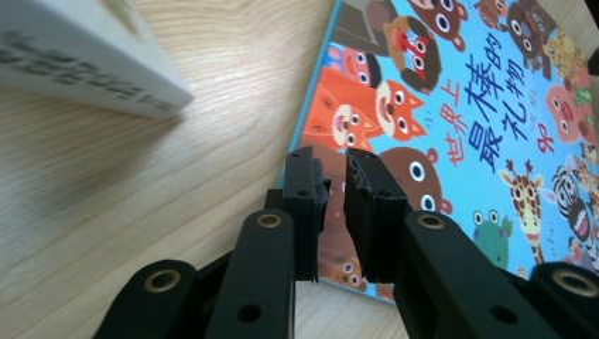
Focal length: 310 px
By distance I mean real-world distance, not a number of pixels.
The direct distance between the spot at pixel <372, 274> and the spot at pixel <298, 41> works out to 11.7cm.
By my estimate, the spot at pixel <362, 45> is 14.2cm from the camera.
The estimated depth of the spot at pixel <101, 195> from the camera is 9.9cm.
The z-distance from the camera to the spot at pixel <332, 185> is 10.1cm.
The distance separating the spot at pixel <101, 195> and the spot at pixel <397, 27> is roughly 15.3cm.
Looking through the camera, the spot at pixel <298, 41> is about 15.2cm away.
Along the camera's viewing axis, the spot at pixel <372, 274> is 8.2cm out.
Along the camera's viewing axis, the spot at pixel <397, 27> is 15.8cm out.
